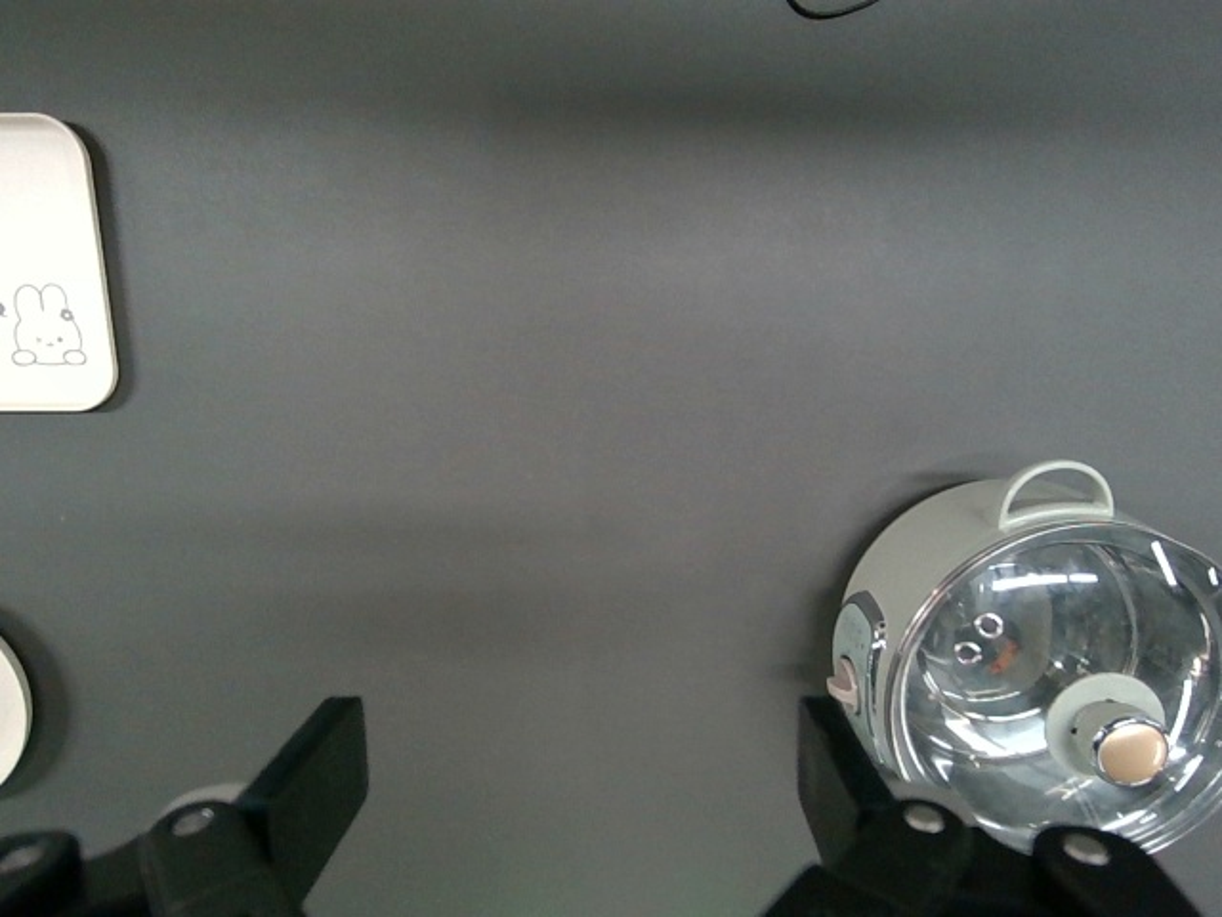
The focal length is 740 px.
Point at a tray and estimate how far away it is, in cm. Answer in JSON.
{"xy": [56, 264], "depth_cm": 56.9}
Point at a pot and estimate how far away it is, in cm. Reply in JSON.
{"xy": [1039, 660], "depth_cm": 55.8}
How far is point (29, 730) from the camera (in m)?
0.625
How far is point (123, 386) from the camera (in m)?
0.588
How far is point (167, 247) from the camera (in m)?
0.567
